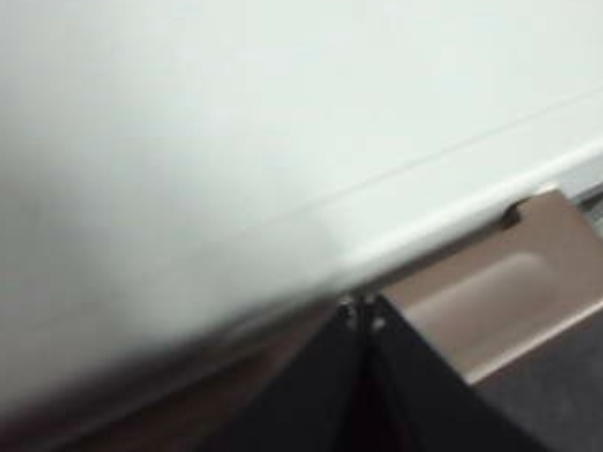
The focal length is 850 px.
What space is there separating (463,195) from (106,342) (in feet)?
0.223

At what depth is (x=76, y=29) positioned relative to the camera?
0.511ft

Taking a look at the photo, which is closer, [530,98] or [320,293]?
[320,293]

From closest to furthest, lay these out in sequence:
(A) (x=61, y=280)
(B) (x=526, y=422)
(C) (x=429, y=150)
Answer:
(A) (x=61, y=280)
(C) (x=429, y=150)
(B) (x=526, y=422)

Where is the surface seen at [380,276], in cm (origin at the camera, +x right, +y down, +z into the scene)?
(1.5, 0.9, 15.8)

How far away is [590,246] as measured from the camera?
174 millimetres

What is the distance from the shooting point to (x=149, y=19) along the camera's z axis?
16.0 centimetres

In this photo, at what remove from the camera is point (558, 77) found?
0.175 m

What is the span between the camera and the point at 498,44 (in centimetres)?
17.5

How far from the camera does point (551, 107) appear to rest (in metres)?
0.171

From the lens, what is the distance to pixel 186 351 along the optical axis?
13.8cm

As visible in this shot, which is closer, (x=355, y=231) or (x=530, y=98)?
(x=355, y=231)

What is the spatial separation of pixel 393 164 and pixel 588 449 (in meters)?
0.254

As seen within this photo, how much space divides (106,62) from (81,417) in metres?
0.061

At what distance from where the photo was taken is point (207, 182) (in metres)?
0.148

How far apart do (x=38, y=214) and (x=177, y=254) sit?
0.074 feet

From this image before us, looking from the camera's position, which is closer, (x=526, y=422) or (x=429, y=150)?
(x=429, y=150)

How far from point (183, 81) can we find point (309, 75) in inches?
0.94

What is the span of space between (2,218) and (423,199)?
71mm

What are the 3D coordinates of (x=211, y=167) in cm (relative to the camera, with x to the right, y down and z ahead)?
(-1.6, -1.0, 14.9)

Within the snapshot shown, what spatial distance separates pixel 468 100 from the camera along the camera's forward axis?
0.167m

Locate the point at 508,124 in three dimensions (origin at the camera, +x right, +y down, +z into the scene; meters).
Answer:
(0.041, -0.020, 0.167)

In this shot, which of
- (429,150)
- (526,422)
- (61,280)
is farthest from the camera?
(526,422)
